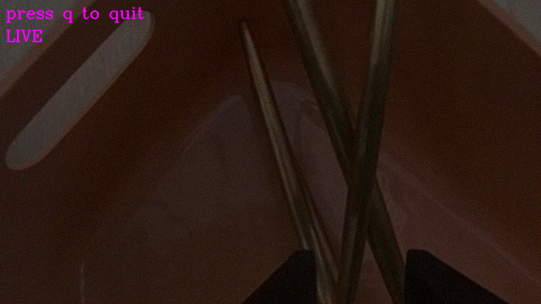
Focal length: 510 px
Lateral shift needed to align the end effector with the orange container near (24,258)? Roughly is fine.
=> left: 0.09 m
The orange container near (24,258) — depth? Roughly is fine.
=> 0.14 m
